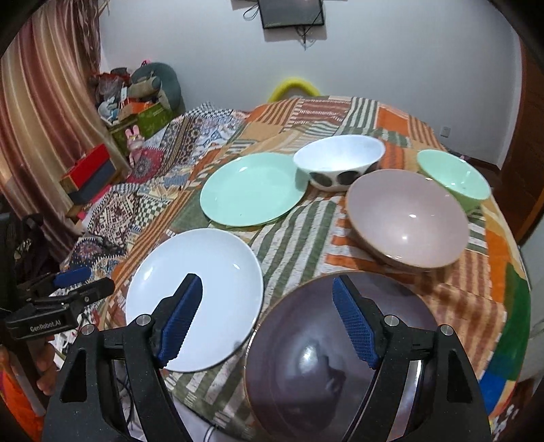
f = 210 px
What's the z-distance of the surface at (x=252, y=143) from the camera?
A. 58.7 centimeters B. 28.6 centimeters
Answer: A
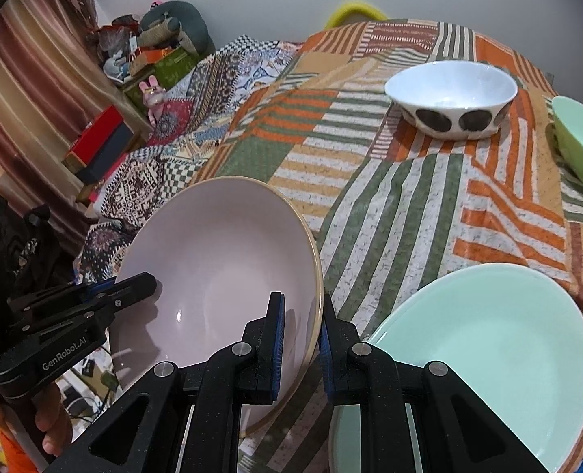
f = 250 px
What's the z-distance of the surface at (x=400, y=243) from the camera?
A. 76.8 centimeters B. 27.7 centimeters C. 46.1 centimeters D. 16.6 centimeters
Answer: D
